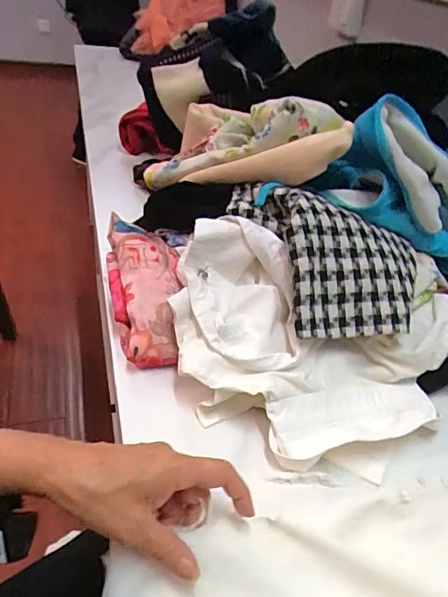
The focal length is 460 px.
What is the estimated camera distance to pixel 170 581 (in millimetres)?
323

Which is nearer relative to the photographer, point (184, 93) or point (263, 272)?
point (263, 272)

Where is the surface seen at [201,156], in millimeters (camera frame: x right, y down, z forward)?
(-28, -175, 569)

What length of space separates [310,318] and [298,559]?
202mm

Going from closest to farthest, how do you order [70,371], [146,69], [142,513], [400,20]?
1. [142,513]
2. [146,69]
3. [400,20]
4. [70,371]

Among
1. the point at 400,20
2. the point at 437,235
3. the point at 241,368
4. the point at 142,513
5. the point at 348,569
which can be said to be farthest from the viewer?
the point at 400,20

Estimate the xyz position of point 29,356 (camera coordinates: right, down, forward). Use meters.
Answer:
(-0.580, 0.174, 1.376)

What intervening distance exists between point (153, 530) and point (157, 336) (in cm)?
20.2

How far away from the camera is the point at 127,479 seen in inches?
11.96

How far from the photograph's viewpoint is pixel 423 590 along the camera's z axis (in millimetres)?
340

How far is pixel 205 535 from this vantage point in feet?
1.130

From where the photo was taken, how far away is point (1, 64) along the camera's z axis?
6.815 ft

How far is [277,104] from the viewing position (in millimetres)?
512

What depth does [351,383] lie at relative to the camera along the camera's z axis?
1.540 feet

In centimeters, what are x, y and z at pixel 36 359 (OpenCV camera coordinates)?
(-56.3, 18.4, 138.4)

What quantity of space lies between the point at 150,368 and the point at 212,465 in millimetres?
168

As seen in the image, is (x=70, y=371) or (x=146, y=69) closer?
(x=146, y=69)

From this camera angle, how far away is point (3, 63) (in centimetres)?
206.3

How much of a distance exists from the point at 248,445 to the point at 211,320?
0.398 ft

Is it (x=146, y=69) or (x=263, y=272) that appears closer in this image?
(x=263, y=272)

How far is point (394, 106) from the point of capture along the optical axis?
491mm

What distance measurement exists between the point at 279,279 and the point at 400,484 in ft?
0.717

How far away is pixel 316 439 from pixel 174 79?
496mm
